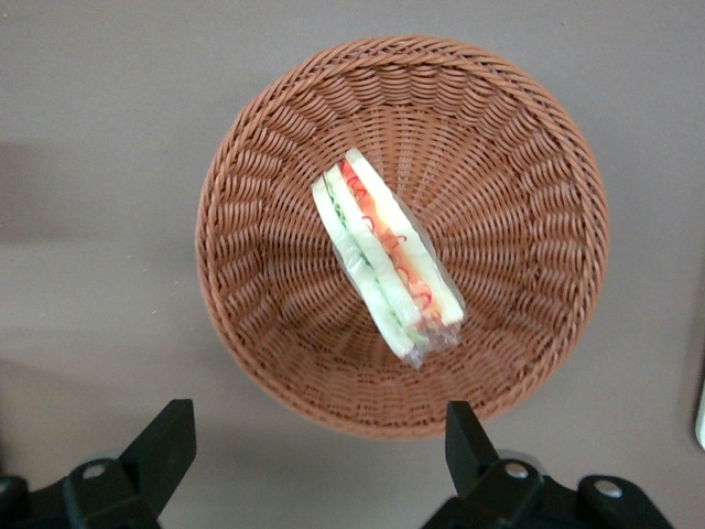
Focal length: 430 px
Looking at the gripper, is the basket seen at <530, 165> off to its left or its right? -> Hmm, right.
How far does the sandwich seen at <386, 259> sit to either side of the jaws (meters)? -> It's 0.03 m to the right.
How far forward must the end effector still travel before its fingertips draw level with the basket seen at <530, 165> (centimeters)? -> Approximately 17 cm.
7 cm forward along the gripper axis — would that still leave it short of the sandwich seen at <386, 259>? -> Yep
